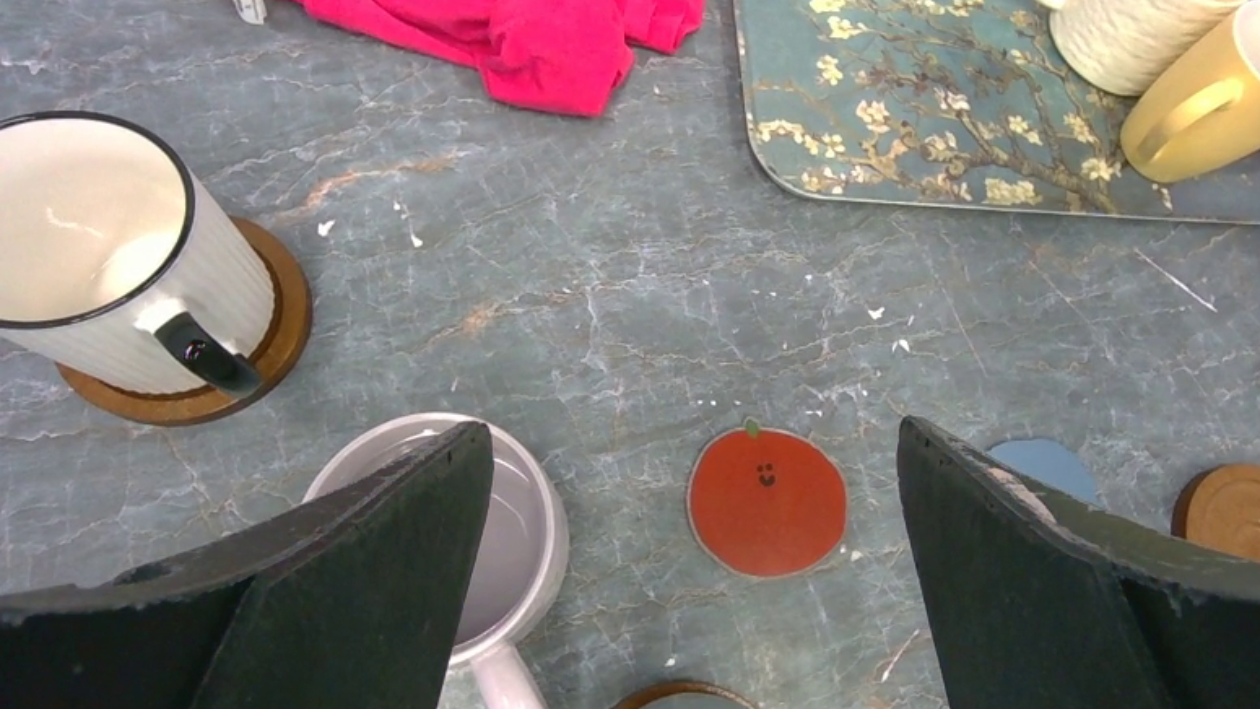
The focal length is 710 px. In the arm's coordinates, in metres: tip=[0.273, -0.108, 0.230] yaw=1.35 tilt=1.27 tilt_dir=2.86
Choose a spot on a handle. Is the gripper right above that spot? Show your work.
Handle: pixel (1223, 93)
Going straight down, the gripper lands at: (609, 549)
Error right in the image ≈ 0.337 m
Error up in the image ≈ 0.249 m
Image right, in the arm's axes = (cos(yaw), sin(yaw)) = (cos(1.35), sin(1.35)) = (0.219, 0.976)
Image up, in the arm's axes = (-sin(yaw), cos(yaw)) = (-0.976, 0.219)
Move = error right × image right + error up × image up = 0.337 × (0.219, 0.976) + 0.249 × (-0.976, 0.219) = (-0.169, 0.383) m
Goal = tip + move = (0.273, -0.108) + (-0.169, 0.383) = (0.104, 0.275) m
Length of the move = √((-0.169)² + 0.383²) = 0.419 m
Lined up (within 0.02 m)? 0.419 ≥ 0.02, so no
